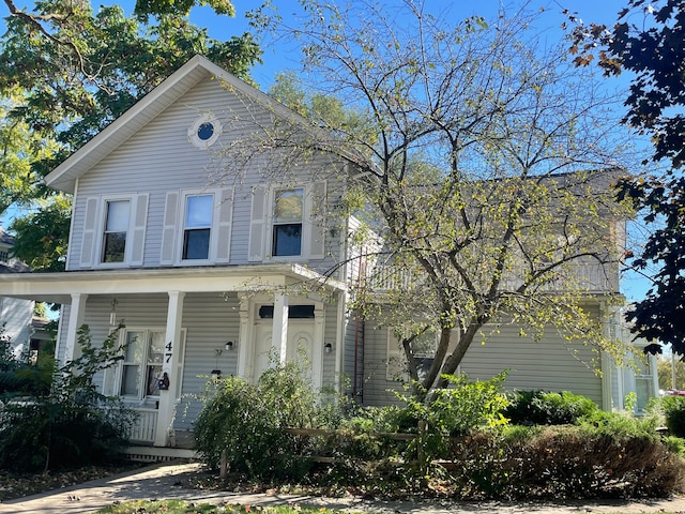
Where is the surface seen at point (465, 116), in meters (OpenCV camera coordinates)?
(1.97, -2.26, 9.63)

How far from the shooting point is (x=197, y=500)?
750 centimetres

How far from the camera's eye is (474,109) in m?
9.59

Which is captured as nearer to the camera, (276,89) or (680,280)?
(680,280)

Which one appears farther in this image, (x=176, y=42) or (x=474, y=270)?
(x=176, y=42)

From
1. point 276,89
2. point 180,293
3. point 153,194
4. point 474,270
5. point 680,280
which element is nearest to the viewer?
point 680,280

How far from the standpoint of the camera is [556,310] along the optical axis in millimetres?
9281

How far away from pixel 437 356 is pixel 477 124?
3.96 m

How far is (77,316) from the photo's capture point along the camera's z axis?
41.3ft

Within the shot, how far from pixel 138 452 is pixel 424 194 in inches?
275

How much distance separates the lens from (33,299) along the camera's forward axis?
14227 mm

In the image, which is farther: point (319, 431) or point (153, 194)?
point (153, 194)

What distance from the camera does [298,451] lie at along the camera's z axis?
8969 millimetres

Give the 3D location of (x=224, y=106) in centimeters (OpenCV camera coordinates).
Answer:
(-284, -361, 1438)

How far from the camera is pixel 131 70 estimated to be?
2131 centimetres

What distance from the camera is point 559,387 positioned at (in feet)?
41.5

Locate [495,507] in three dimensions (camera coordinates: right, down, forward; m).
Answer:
(1.90, 3.11, 7.46)

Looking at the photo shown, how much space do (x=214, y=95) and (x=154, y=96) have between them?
1.41 meters

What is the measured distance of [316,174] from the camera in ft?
37.5

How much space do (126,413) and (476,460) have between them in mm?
6645

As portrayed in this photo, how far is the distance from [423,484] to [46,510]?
4.72 m

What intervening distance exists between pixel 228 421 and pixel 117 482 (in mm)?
1995

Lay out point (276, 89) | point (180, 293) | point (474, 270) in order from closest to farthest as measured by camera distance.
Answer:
point (474, 270) → point (180, 293) → point (276, 89)
